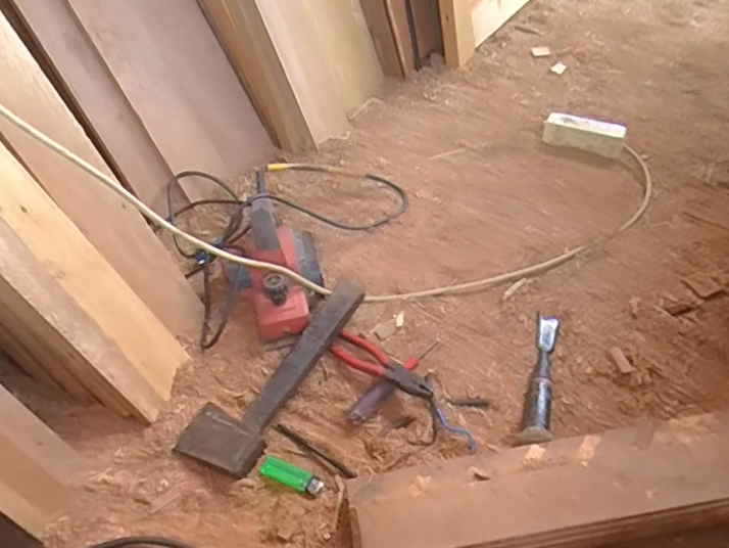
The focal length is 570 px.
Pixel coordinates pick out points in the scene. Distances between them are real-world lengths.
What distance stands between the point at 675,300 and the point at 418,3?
1062 mm

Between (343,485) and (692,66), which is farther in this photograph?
(692,66)

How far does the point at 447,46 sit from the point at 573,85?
1.086ft

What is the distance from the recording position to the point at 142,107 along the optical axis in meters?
1.107

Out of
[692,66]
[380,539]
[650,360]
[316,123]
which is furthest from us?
[692,66]

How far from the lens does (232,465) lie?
28.85 inches

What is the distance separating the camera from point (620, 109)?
133.4 cm

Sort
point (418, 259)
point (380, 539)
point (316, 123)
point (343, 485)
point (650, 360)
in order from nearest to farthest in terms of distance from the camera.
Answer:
point (380, 539)
point (343, 485)
point (650, 360)
point (418, 259)
point (316, 123)

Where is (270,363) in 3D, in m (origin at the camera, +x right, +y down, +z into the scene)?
(-0.142, 0.135, 0.860)

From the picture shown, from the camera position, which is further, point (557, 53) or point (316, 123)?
point (557, 53)

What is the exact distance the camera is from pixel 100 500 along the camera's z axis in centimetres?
72.2

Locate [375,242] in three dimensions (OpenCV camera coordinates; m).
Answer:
(0.020, -0.057, 1.040)

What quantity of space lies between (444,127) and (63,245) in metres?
0.862

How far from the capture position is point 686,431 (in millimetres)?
689

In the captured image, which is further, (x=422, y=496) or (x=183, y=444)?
(x=183, y=444)

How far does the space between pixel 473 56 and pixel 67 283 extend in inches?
47.23

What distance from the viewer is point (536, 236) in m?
1.018

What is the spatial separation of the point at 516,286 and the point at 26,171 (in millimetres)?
711

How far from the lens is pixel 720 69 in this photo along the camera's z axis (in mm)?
1443

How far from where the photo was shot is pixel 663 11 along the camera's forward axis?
5.625ft

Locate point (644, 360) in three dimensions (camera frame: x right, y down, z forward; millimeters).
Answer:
(402, 124, 820)

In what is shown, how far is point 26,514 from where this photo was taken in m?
0.672

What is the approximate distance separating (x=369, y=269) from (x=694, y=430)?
0.536 meters
